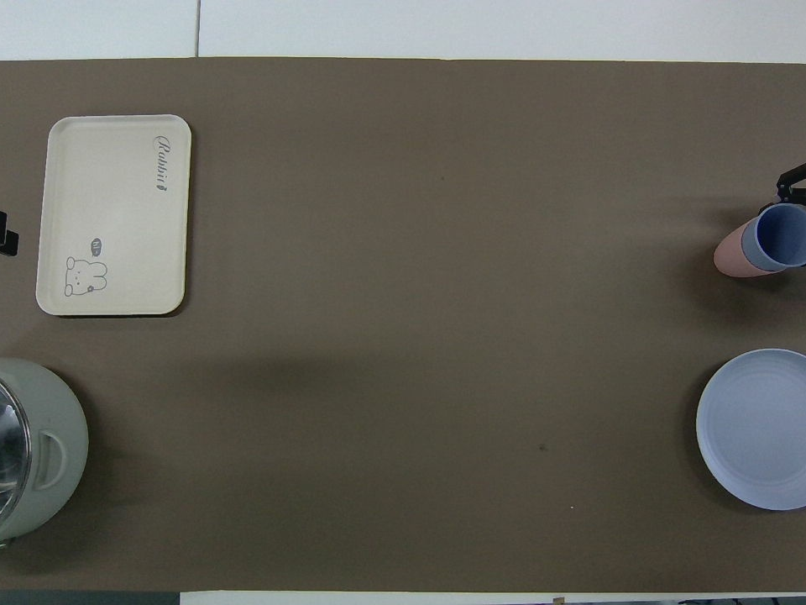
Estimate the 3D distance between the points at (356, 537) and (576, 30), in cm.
84.0
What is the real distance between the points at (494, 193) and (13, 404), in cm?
69.8
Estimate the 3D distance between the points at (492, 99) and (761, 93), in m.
0.417
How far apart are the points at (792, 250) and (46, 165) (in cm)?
108.1
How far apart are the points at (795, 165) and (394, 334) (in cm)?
66.5
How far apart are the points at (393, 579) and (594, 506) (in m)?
0.303
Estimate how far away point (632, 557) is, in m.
0.816
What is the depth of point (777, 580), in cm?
81.4
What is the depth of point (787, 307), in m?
0.851
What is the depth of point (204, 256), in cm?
86.5
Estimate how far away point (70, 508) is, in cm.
81.6
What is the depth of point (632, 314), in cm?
85.3
